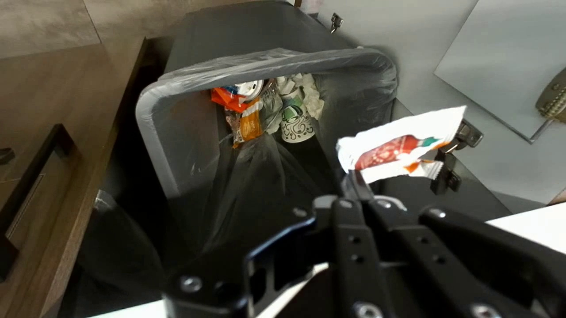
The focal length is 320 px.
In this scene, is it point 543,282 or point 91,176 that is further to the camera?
point 91,176

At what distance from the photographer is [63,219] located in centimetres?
34.5

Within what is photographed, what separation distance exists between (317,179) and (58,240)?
0.493 metres

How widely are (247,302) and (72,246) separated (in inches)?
12.27

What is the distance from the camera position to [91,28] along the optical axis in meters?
0.841

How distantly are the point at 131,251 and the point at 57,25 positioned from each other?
625 millimetres

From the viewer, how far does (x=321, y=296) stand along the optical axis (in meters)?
0.083

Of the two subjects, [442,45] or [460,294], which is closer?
[460,294]

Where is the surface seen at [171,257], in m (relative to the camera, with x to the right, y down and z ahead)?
(-0.238, 0.203, 0.675)

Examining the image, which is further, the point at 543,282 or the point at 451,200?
the point at 451,200

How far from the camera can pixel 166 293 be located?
0.265ft

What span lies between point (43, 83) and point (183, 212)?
37.7 cm

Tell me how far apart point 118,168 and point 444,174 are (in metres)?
0.503

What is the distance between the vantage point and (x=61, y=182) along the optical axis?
1.294 ft

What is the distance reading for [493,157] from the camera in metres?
0.359

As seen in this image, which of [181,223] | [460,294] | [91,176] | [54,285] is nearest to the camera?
[460,294]

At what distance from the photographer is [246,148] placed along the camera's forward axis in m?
0.744

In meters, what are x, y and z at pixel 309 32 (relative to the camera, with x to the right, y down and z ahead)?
(0.045, -0.236, 0.599)

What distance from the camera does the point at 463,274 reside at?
0.265ft

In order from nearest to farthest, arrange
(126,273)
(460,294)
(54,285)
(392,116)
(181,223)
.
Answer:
1. (460,294)
2. (54,285)
3. (392,116)
4. (181,223)
5. (126,273)

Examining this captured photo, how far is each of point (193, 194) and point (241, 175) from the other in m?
0.165

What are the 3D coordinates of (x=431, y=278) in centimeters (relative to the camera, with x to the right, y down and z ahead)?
(3.6, 2.9, 8.0)

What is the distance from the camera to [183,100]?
543 millimetres
